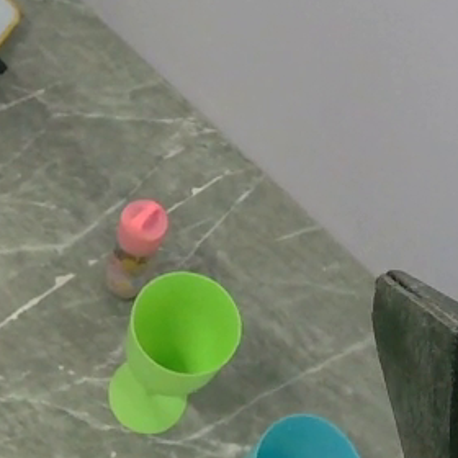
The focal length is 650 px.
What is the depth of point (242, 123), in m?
0.79
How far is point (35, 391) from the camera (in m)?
0.58
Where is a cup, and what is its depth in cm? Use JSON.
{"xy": [185, 321], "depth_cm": 53.1}
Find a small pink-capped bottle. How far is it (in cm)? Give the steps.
Location: (146, 220)
Edges: (117, 242), (154, 254)
Size in the image = √((154 - 117)² + (254 - 242)²) = 39 px
True size ≈ 3.5 cm
Depth = focal length · true size / size in the image = 650 · 3.5 / 39 = 58.3 cm
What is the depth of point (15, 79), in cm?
78.6
